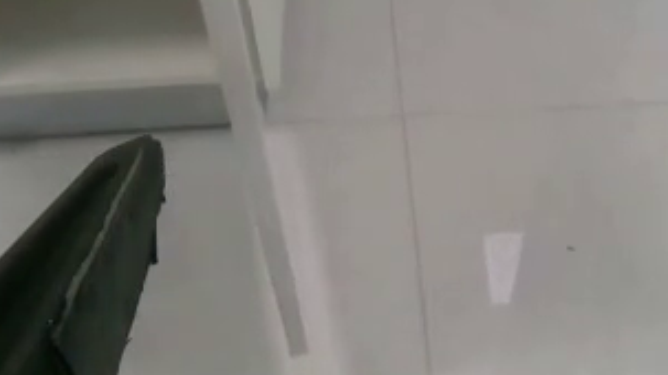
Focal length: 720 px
How much more remote from the camera is the spot at x=424, y=115 than the spot at x=188, y=371?
About 0.200 meters.
Tell me the distance between the camera and the spot at x=426, y=124.
Estimated at 0.960 meters.
I want to know how far the spot at x=241, y=287 is from the camera.
Maybe 0.825 meters.
At what distance from the camera does the spot at x=179, y=285 appear?
It's about 0.835 meters away.
I want to know how far the spot at x=276, y=142 is from the camera.
That's 0.954 meters.
From the spot at x=179, y=285, how far is the spot at x=508, y=175?
Close to 0.419 meters.
Judge whether the spot at x=508, y=175 lies more than 2 meters away from the camera.
No.
